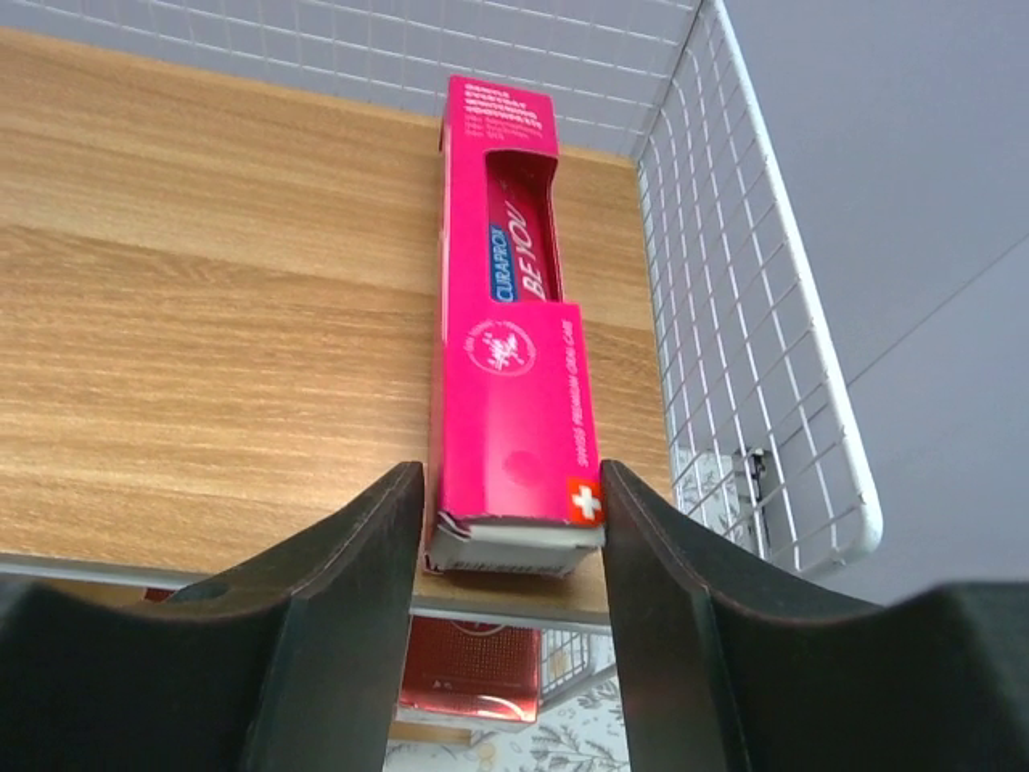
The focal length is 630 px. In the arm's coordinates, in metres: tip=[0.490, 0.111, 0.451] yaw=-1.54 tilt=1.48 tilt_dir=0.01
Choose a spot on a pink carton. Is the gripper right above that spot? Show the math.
Pink carton: at (512, 459)
Spot straight below the gripper: (509, 474)
Error right in the image: about -0.002 m
Error up in the image: about -0.005 m (as if seen from straight overhead; perspective puts the point's pixel above the landing spot)
Image right, in the arm's axes = (cos(yaw), sin(yaw)) = (cos(-1.54), sin(-1.54)) = (0.031, -1.000)
Image up, in the arm's axes = (-sin(yaw), cos(yaw)) = (1.000, 0.031)
Move = error right * image right + error up * image up = -0.002 * (0.031, -1.000) + (-0.005) * (1.000, 0.031) = (-0.005, 0.002) m
Target = tip + move = (0.490, 0.111) + (-0.005, 0.002) = (0.485, 0.113) m
Length of the move = sqrt((-0.005)^2 + 0.002^2) = 0.005 m
Lined up (within 0.02 m)? 0.005 < 0.02, so yes
